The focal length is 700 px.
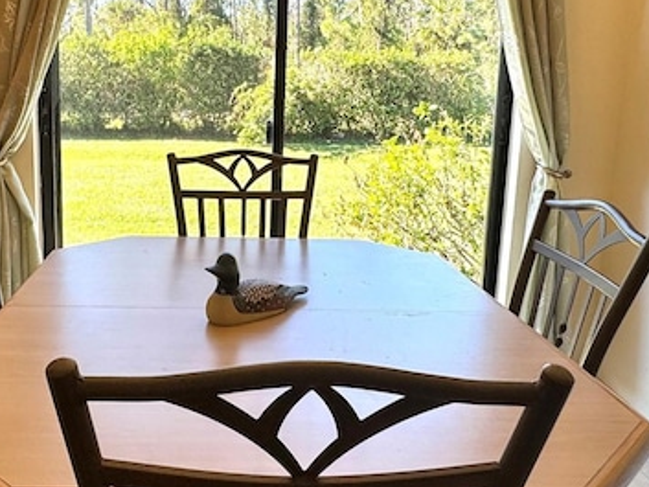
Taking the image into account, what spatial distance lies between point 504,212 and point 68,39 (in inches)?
73.8

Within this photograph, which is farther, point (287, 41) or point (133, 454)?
point (287, 41)

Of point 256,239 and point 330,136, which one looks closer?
point 256,239

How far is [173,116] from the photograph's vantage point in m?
2.74

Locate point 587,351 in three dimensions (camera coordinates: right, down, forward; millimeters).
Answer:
(542, 223, 1577)

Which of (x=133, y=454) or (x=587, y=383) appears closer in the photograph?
(x=133, y=454)

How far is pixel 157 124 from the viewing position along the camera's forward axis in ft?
8.99

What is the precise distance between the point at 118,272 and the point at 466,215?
69.5 inches

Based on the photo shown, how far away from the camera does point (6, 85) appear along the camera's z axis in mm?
2376

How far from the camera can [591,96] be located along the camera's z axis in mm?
2817

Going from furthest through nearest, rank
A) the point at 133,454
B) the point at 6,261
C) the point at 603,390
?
1. the point at 6,261
2. the point at 603,390
3. the point at 133,454

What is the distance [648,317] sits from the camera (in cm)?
271

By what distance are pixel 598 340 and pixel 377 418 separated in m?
0.92

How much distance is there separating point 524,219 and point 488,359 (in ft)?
5.57

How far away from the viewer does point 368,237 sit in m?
3.01

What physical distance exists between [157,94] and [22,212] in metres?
0.69

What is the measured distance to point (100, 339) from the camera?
128cm

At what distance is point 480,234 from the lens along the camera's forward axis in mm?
3059

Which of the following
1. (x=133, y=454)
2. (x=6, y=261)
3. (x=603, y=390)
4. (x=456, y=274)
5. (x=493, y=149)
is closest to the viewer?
(x=133, y=454)

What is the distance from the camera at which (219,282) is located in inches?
55.2

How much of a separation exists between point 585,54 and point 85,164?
199 cm

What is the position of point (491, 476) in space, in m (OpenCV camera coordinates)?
(0.17, 0.24, 0.78)

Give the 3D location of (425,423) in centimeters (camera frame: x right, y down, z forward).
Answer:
(14, 26, 106)
